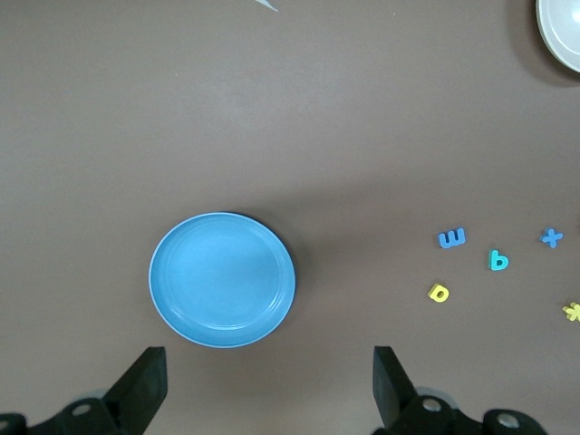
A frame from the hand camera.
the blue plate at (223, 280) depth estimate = 19.6 inches
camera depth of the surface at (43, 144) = 17.7 inches
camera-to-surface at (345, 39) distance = 17.3 inches
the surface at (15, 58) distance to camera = 16.8 inches
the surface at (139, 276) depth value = 19.5 inches
